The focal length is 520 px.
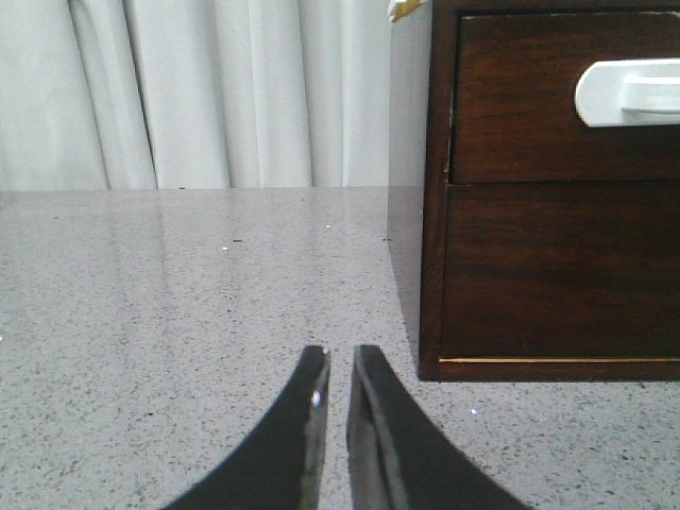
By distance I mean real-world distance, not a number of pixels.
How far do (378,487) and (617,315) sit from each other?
257 millimetres

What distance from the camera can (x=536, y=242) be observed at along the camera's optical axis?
0.272 meters

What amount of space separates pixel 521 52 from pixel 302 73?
56.3 centimetres

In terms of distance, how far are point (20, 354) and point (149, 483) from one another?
167 millimetres

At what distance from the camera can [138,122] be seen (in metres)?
0.762

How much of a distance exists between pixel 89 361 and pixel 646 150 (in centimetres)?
33.8

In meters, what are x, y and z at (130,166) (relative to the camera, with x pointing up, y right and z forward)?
(0.100, -0.311, 0.778)

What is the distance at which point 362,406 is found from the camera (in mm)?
90

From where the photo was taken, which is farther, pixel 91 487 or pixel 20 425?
pixel 20 425

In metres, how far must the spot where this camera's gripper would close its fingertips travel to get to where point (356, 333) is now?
0.247

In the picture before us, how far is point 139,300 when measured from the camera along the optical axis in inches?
16.55

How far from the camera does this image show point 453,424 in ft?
0.881

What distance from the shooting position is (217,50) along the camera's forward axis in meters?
0.756

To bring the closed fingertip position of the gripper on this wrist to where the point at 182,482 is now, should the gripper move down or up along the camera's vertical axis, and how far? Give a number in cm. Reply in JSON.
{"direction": "down", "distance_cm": 7.8}

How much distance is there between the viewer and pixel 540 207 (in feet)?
0.871

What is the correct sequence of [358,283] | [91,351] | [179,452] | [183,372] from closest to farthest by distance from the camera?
[179,452]
[183,372]
[91,351]
[358,283]

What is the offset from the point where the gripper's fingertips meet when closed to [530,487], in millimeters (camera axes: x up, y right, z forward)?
(-76, 83, 112)

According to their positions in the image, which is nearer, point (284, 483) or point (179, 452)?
point (284, 483)

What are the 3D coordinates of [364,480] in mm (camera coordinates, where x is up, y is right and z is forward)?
(-40, 4, 86)

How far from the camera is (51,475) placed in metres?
0.242

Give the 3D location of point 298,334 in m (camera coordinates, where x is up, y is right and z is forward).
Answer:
(-0.069, -0.029, 0.360)

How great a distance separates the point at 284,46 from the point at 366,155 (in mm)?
193

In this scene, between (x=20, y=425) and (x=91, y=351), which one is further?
(x=91, y=351)

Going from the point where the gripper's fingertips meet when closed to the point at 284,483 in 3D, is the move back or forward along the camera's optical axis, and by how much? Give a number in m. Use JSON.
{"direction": "back", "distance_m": 0.052}

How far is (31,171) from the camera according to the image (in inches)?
31.15

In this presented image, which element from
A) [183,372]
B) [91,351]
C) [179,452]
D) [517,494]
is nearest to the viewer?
[517,494]

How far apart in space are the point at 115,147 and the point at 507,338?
0.671 metres
